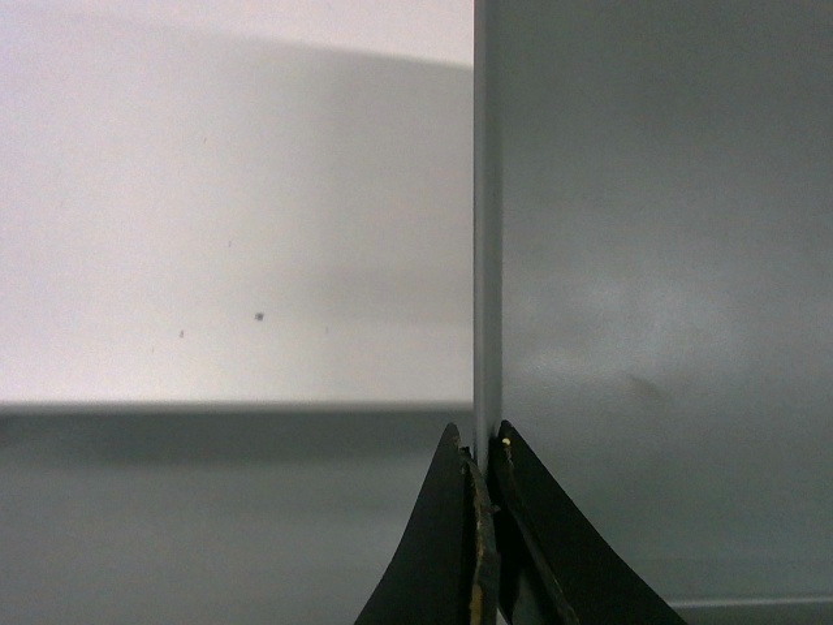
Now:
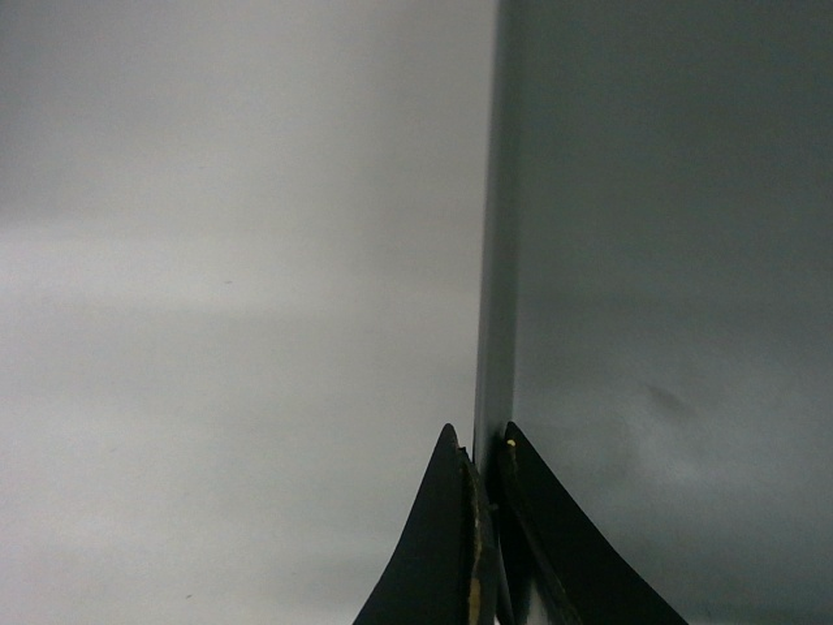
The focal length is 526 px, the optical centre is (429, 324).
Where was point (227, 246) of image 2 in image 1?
out of view
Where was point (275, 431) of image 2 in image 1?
[251, 64]
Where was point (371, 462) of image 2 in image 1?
[324, 79]
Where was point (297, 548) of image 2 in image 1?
[273, 131]
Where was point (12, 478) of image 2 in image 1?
[43, 90]
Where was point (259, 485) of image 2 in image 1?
[242, 95]
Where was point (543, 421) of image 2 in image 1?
moved
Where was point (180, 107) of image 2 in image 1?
out of view
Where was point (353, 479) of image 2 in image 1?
[311, 90]
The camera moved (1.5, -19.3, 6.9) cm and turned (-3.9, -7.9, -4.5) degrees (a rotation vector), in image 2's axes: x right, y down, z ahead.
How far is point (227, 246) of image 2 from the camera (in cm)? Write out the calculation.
Match in image 1: out of view, so can't triangulate
Depth ≈ 20.9 cm
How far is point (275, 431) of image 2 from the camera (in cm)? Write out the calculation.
Match in image 1: (251, 64)
Lens distortion: small
With the camera's turn undone = (251, 64) rotated by (3.9, 7.9, 4.5) degrees = (346, 17)
Shift in y = 17 − 431 = -414 px
Pixels from centre = 17 − 324 = -307 px
Depth = (focal length × move down − pixels from centre × move ahead) / shift = (526 × (-19.3) − (-307) × 6.9) / (-414) = (-10151.8 − (-2118.3)) / (-414) = -8033.5 / (-414) = 19.4 cm
